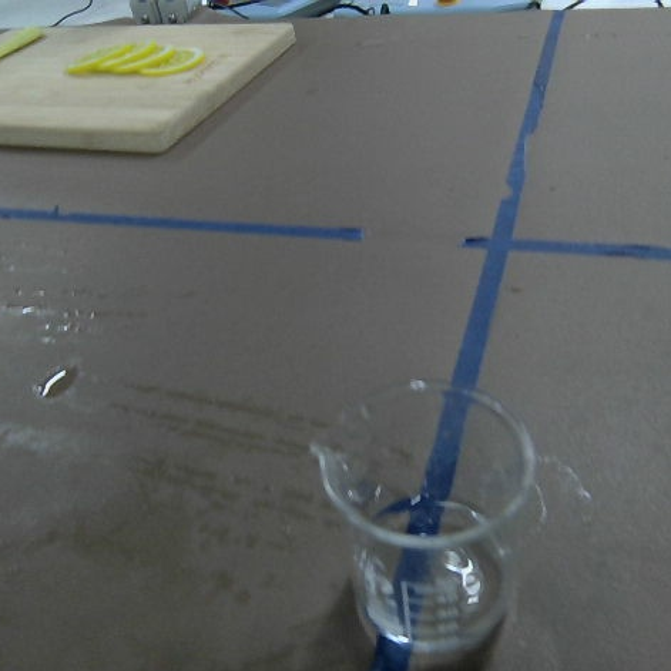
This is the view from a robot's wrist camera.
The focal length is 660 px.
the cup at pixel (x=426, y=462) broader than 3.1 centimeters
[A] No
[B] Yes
[B]
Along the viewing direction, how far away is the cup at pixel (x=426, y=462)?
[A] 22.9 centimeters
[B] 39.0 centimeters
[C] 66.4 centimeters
[A]
